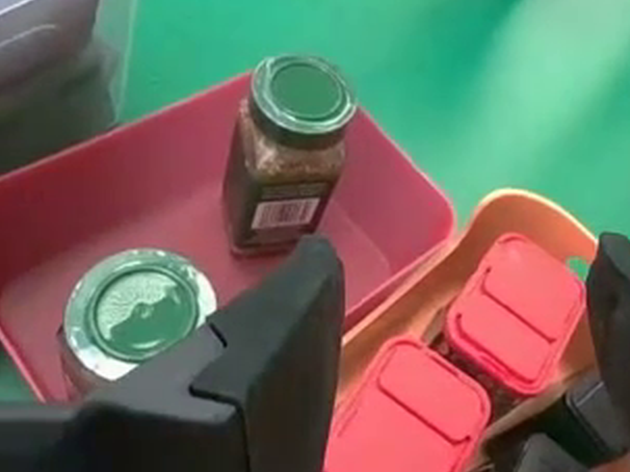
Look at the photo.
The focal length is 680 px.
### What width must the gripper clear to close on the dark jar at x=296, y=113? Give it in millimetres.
roughly 50 mm

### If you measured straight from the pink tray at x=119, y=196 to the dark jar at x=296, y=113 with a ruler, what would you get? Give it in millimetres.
108 mm

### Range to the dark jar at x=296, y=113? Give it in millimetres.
About 273 mm.

